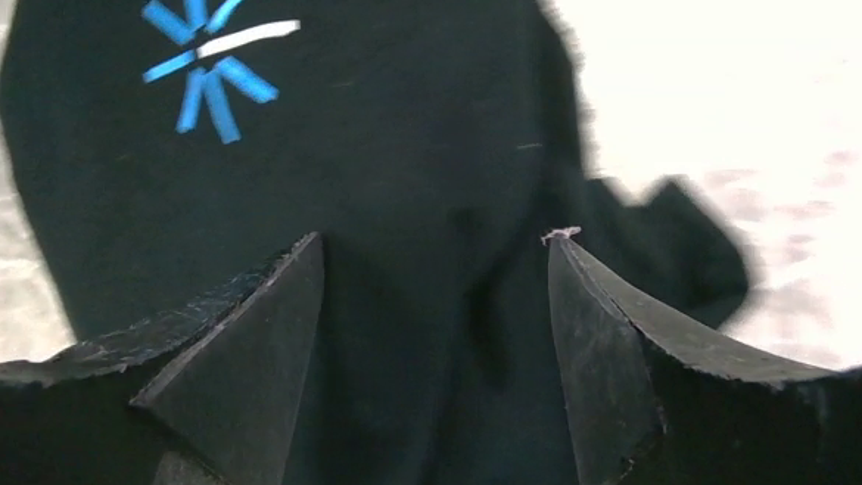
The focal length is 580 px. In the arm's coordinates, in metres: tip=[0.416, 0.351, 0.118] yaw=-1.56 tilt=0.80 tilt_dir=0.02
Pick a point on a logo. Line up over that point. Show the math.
Logo: pixel (204, 83)
Where the gripper would land: (434, 243)
Error right in the picture: about -0.067 m
Error up in the picture: about 0.045 m
Picture right, in the arm's axes = (cos(yaw), sin(yaw)) = (cos(-1.56), sin(-1.56)) = (0.011, -1.000)
Picture up, in the arm's axes = (-sin(yaw), cos(yaw)) = (1.000, 0.011)
Move = error right * picture right + error up * picture up = -0.067 * (0.011, -1.000) + 0.045 * (1.000, 0.011) = (0.044, 0.067) m
Goal = tip + move = (0.416, 0.351) + (0.044, 0.067) = (0.460, 0.418) m
Length of the move = sqrt(0.044^2 + 0.067^2) = 0.080 m
Already lined up (within 0.02 m)? 0.080 >= 0.02, so no
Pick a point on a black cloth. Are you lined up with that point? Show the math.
Black cloth: pixel (401, 124)
Where the gripper would land: (434, 243)
Error right in the picture: about -0.010 m
Error up in the picture: about 0.032 m
Picture right, in the arm's axes = (cos(yaw), sin(yaw)) = (cos(-1.56), sin(-1.56)) = (0.011, -1.000)
Picture up, in the arm's axes = (-sin(yaw), cos(yaw)) = (1.000, 0.011)
Move = error right * picture right + error up * picture up = -0.010 * (0.011, -1.000) + 0.032 * (1.000, 0.011) = (0.032, 0.010) m
Goal = tip + move = (0.416, 0.351) + (0.032, 0.010) = (0.448, 0.361) m
Length of the move = sqrt(0.032^2 + 0.010^2) = 0.034 m
Lined up (within 0.02 m)? 0.034 >= 0.02, so no
